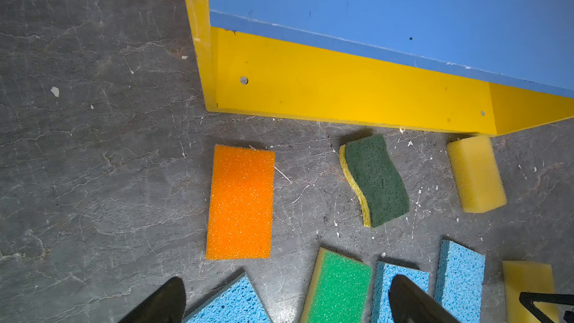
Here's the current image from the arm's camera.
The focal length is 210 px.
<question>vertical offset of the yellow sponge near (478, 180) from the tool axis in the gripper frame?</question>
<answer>The TCP, moving up or down in the gripper frame to center on the yellow sponge near (478, 180), needs to go 7.4 cm down.</answer>
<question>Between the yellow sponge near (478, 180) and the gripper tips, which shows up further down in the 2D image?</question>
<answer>The gripper tips are further down in the 2D image.</answer>
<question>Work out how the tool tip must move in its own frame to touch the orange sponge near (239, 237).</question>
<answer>It's 5.2 cm left, 7.4 cm down and 11.0 cm forward in the gripper's frame.</answer>
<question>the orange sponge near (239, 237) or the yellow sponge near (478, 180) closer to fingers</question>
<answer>It's the orange sponge that's closer.</answer>
